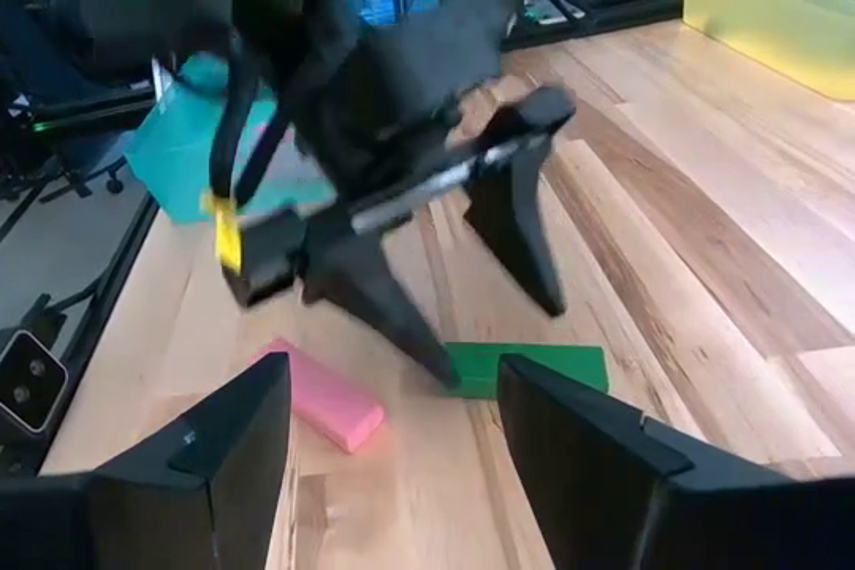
### To make the pink block at pixel (342, 412) bump the green block at pixel (575, 361) by a sideways shove, should the shove go rightward or leftward, as the camera sees it?
rightward

### If x-coordinates increased from the right edge toward the left edge, would the pink block at pixel (342, 412) have a higher x-coordinate than the green block at pixel (575, 361)?
yes

